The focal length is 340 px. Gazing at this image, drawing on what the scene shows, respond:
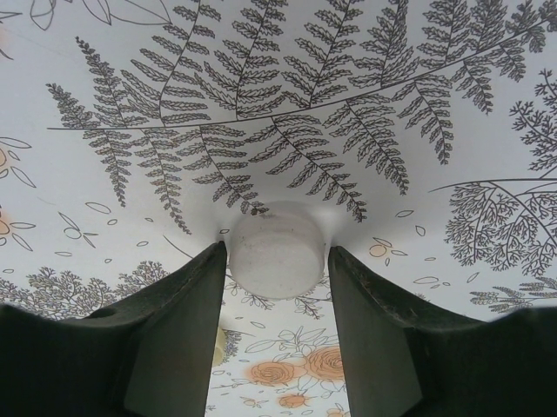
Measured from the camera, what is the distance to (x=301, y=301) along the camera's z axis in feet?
0.558

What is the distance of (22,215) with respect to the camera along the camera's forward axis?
0.461ft

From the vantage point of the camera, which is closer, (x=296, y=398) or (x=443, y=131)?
(x=443, y=131)

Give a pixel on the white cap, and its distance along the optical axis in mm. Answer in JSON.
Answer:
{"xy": [277, 250], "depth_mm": 133}

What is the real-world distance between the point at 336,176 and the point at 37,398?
106mm

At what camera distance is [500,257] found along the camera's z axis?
0.150 meters

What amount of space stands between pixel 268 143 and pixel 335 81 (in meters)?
0.030

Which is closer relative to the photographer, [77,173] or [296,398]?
[77,173]

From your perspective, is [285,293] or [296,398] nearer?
[285,293]

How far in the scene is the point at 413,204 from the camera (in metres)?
0.134

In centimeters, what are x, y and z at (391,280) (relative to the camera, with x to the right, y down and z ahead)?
(5.2, 3.4, 16.0)

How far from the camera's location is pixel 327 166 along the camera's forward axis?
12.5 centimetres

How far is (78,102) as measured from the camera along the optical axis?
112 mm

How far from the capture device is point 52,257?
6.11 inches

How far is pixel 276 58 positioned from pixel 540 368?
0.316 feet

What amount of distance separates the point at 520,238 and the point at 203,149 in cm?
13.5

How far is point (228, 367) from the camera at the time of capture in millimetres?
209

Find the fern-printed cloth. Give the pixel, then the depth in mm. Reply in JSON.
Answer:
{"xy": [287, 104], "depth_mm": 112}

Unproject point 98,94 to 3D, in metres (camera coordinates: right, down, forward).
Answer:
(-0.059, -0.037, 0.110)
